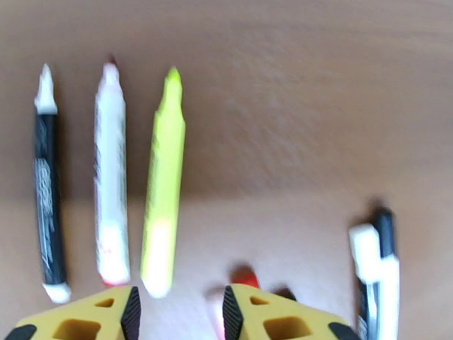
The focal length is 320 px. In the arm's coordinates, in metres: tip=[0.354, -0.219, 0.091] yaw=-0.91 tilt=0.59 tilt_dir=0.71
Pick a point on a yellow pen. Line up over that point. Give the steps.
Yellow pen: pixel (161, 201)
Going straight down, the gripper lands at: (192, 240)
Error right in the picture ≈ -0.017 m
Error up in the picture ≈ 0.024 m
Picture right, in the arm's axes = (cos(yaw), sin(yaw)) = (cos(-0.91), sin(-0.91)) = (0.614, -0.790)
Picture up, in the arm's axes = (-sin(yaw), cos(yaw)) = (0.790, 0.614)
Move = error right × picture right + error up × picture up = -0.017 × (0.614, -0.790) + 0.024 × (0.790, 0.614) = (0.009, 0.028) m
New position = tip + move = (0.354, -0.219) + (0.009, 0.028) = (0.363, -0.191) m
Distance to move = √(0.009² + 0.028²) = 0.029 m
Lined up already (within 0.02 m)? 0.029 ≥ 0.02, so no
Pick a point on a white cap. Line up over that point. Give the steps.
White cap: pixel (58, 292)
Going straight down, the gripper lands at: (192, 240)
Error right in the picture ≈ -0.078 m
Error up in the picture ≈ -0.035 m
Picture right, in the arm's axes = (cos(yaw), sin(yaw)) = (cos(-0.91), sin(-0.91)) = (0.614, -0.790)
Picture up, in the arm's axes = (-sin(yaw), cos(yaw)) = (0.790, 0.614)
Move = error right × picture right + error up × picture up = -0.078 × (0.614, -0.790) + (-0.035) × (0.790, 0.614) = (-0.076, 0.040) m
New position = tip + move = (0.354, -0.219) + (-0.076, 0.040) = (0.278, -0.179) m
Distance to move = √((-0.076)² + 0.040²) = 0.086 m
Lined up already (within 0.02 m)? 0.086 ≥ 0.02, so no
